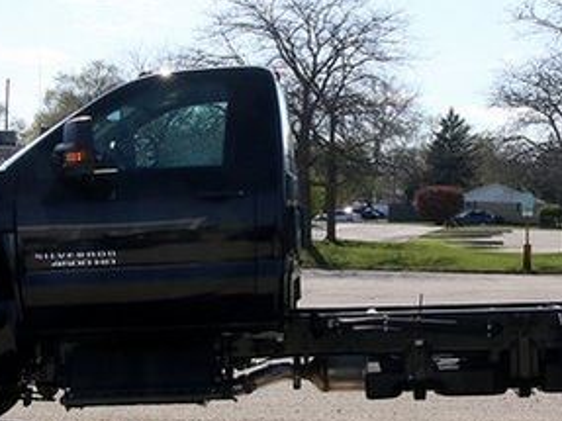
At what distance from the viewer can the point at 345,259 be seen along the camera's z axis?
35.8 meters

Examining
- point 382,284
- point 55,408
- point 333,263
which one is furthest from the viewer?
point 333,263

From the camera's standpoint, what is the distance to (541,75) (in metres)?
38.1

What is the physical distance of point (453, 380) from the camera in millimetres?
7477

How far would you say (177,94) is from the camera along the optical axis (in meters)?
7.29

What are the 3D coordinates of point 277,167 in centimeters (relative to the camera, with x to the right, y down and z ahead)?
(-2, -26, 722)

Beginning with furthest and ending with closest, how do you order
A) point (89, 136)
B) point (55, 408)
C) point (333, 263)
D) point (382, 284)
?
point (333, 263) > point (382, 284) > point (55, 408) > point (89, 136)

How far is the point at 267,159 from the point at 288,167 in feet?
0.91

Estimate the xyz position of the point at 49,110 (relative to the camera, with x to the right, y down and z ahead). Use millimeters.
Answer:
(-12291, -5323, 63805)

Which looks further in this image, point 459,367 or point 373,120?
point 373,120

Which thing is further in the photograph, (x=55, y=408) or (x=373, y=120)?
(x=373, y=120)

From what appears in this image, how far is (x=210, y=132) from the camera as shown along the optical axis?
286 inches

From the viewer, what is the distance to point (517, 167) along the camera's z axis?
40.0m

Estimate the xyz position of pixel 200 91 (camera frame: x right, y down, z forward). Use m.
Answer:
(-0.49, -0.73, 7.30)

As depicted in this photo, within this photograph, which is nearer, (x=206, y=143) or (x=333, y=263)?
(x=206, y=143)

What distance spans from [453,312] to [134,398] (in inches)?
83.0

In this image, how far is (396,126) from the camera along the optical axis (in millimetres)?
40790

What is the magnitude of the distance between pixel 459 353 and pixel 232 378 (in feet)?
4.81

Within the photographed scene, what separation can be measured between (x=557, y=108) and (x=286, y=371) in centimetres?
3230

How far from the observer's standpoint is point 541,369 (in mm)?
7489

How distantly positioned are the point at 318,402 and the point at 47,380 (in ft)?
9.25

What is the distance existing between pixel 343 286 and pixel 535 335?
17.0 m

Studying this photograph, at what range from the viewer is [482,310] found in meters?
7.60
